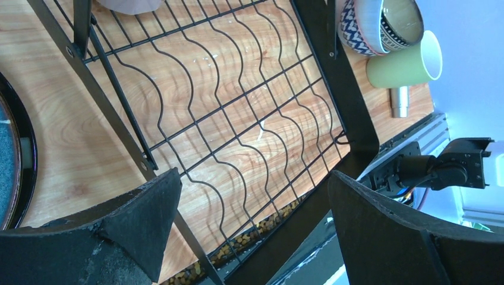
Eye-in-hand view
- In a sideways sweep starting at the far right edge of the camera view, does the gripper line up with the green mug after or before its current spot?
= before
- Suppose a sheet of paper hides the photo's left half. Would most of the green mug be hidden?
= no
